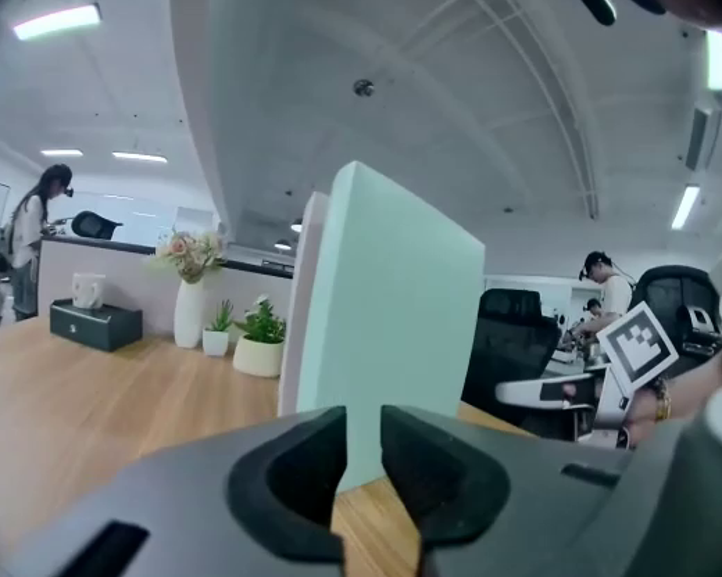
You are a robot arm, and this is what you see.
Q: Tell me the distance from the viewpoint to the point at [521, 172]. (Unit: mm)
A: Approx. 2798 millimeters.
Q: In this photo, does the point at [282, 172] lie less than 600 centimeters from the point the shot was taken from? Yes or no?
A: Yes.
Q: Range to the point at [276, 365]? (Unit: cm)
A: Approx. 43.1 centimeters.
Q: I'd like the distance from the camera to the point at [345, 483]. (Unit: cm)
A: Approx. 16.3 centimeters.
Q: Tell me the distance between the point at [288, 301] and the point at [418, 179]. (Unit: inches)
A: Approx. 155.0 inches.
